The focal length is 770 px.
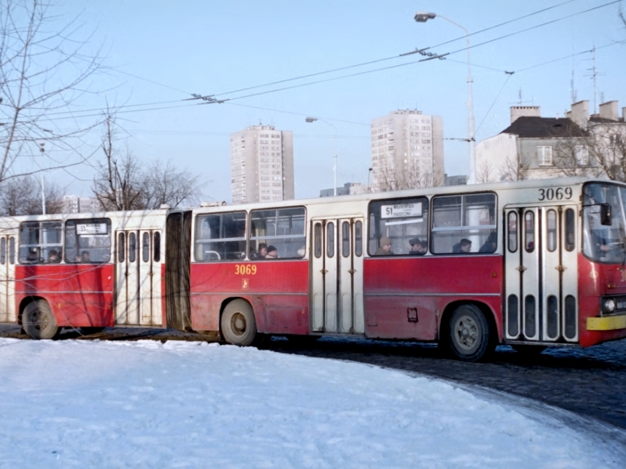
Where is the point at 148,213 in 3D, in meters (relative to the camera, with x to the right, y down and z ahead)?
(-4.03, -0.53, 18.74)

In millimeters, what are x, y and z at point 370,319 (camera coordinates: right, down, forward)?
(1143, 1682, 15226)

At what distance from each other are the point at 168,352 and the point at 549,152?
181 ft

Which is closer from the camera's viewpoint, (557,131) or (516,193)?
(516,193)

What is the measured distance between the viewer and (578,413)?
31.0ft

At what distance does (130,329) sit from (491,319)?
1226 centimetres

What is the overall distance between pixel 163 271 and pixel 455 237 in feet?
24.8

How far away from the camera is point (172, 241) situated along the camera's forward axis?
60.6 feet

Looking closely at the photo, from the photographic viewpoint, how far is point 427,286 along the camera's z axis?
14.5 metres

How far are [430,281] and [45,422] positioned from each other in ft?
28.0

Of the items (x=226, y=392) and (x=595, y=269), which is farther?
(x=595, y=269)

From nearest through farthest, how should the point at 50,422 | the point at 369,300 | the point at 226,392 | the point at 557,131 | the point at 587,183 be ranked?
the point at 50,422 < the point at 226,392 < the point at 587,183 < the point at 369,300 < the point at 557,131

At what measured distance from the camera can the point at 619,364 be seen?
13.5 m

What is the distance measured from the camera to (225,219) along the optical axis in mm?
17832

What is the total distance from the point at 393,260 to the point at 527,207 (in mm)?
2872

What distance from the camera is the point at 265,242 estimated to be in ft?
56.1

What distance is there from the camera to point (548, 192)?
13.2m

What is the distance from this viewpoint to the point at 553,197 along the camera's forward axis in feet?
43.1

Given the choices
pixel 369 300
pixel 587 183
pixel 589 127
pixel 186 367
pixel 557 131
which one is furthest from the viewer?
pixel 557 131

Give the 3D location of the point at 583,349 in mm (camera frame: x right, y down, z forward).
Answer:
(5592, 2381, 15869)

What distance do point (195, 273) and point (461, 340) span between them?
6.86 metres

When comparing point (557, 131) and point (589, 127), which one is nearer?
point (589, 127)

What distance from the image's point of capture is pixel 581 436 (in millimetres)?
8064
